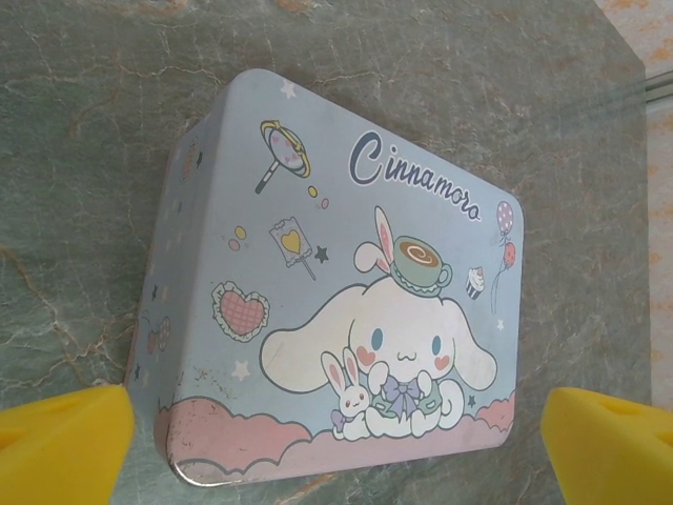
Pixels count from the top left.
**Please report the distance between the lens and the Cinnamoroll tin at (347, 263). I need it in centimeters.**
Approximately 14.9 centimeters.

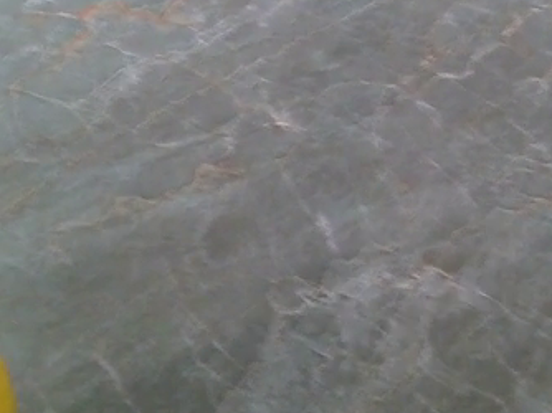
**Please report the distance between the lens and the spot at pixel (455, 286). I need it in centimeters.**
Approximately 16.3 centimeters.

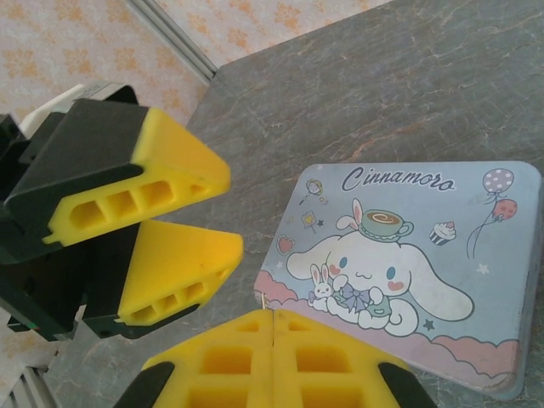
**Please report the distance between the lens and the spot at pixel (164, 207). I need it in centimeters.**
Approximately 12.0 centimeters.

